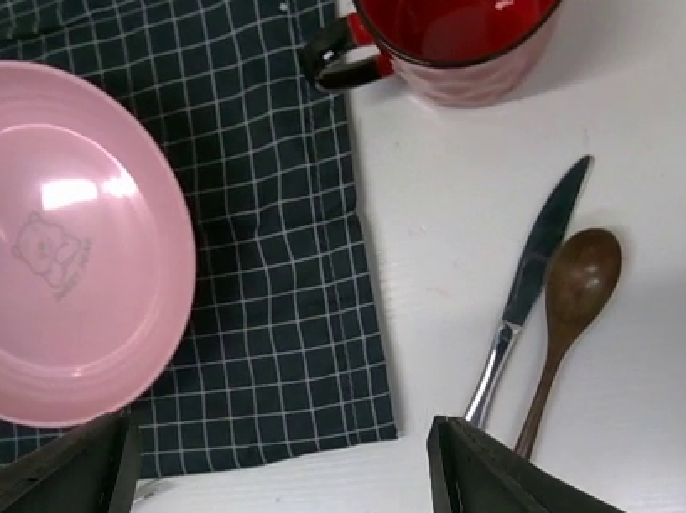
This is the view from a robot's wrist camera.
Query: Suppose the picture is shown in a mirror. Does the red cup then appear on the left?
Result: Yes.
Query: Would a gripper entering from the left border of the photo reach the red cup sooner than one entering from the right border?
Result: No.
